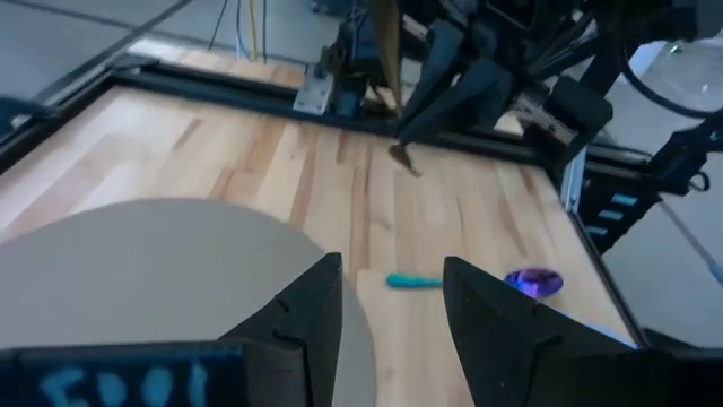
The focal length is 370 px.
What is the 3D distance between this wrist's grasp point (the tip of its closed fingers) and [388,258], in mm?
318

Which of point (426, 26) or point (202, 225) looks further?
point (202, 225)

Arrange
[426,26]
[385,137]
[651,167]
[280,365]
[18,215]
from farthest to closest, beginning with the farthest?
[651,167], [385,137], [18,215], [426,26], [280,365]

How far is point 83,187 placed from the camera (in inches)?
16.08

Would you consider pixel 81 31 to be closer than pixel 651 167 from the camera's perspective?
No

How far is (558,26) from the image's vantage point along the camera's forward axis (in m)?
0.232

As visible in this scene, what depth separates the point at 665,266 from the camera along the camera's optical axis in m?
1.753

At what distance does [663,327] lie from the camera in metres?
1.467

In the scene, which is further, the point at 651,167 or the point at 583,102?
the point at 651,167

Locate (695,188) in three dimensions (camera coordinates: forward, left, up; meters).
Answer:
(0.660, -0.603, 0.034)

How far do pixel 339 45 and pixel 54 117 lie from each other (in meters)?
0.381

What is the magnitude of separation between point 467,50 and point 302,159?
1.045 feet

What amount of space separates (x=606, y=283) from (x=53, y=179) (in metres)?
0.677

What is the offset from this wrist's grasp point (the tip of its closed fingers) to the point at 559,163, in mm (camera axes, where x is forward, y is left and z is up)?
(149, -128, 50)

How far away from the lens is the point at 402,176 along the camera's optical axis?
544mm

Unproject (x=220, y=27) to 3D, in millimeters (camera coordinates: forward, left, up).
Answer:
(2880, 1142, 1420)

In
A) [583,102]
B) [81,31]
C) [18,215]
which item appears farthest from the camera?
[81,31]

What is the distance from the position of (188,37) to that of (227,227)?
278.4 cm

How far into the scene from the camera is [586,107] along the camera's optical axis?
0.227 meters

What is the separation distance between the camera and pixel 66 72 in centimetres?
200.9

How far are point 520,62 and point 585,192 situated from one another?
1.722 feet

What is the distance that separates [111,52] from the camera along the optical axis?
2258 mm

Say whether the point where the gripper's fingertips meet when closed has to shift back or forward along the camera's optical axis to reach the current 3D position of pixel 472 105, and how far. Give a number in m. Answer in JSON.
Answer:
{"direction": "forward", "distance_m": 0.139}

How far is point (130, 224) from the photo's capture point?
1.259ft

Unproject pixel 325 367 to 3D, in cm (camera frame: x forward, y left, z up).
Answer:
(8.0, 0.8, -3.5)

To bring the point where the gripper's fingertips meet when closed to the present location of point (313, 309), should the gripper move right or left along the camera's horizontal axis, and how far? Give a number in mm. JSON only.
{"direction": "left", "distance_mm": 20}

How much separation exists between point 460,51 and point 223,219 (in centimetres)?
30.4
